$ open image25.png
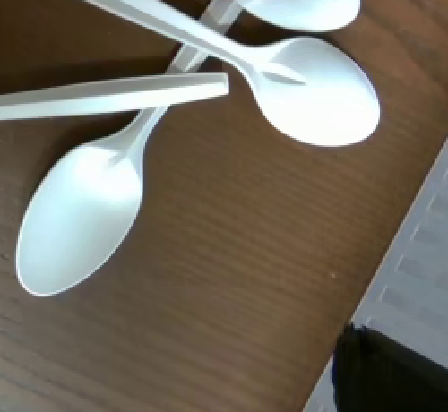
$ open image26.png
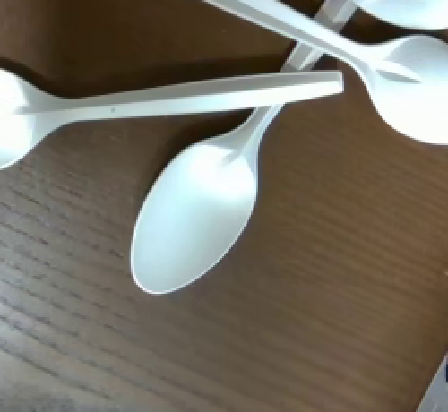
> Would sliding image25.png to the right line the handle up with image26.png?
Yes
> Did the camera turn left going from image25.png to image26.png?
Yes
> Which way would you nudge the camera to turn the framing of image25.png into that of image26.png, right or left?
Left
